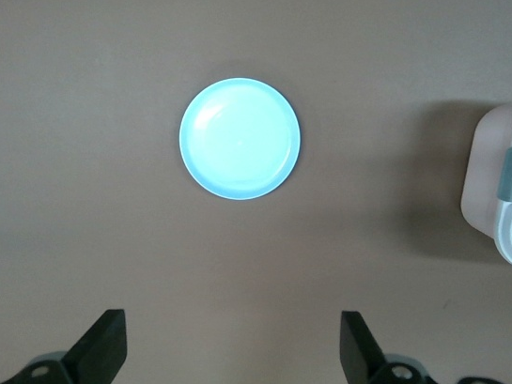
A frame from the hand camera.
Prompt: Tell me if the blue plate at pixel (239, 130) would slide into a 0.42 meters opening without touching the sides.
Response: Yes

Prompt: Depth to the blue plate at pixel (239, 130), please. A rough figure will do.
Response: 57 centimeters

